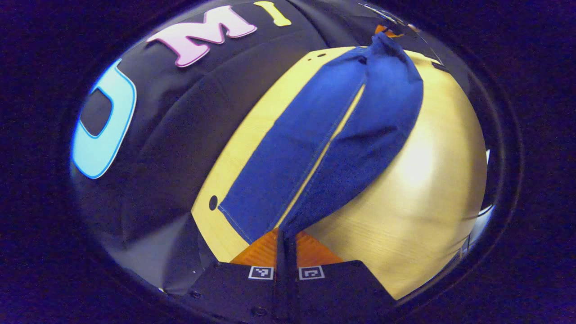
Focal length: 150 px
### Which one's nearer, the spot at (x=359, y=147) or the dark blue denim jeans located at (x=314, y=153)?
The spot at (x=359, y=147) is closer.

### Order the spot at (x=254, y=211) and the spot at (x=346, y=237) by distance to the camera: which is closest?
The spot at (x=346, y=237) is closer to the camera.

### Please tell me the depth of the spot at (x=403, y=202) as seen from the camera.
It's roughly 0.151 metres from the lens.

### Give the depth of the spot at (x=325, y=222) relative to the camera.
Somewhere near 0.203 metres.

### Please determine whether the spot at (x=227, y=231) is closer to the camera than the spot at (x=191, y=128).
Yes

### Roughly how far is the spot at (x=403, y=202) from the dark blue denim jeans located at (x=314, y=153) in the actual scene?
Looks like 0.189 metres.

### I want to know how far the spot at (x=191, y=128) is from the spot at (x=346, y=237).
Best guess: 0.464 metres.

